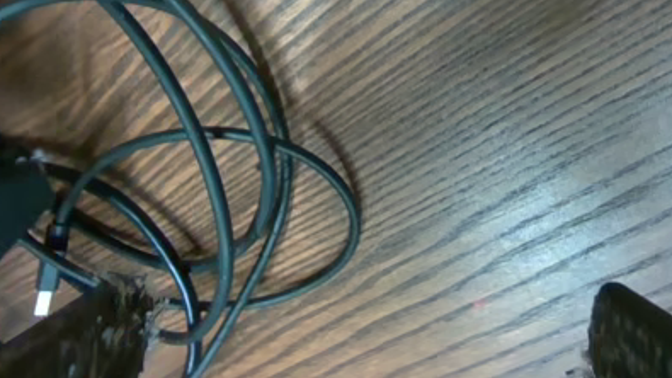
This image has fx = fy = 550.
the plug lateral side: Left.
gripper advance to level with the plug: 0.081m.
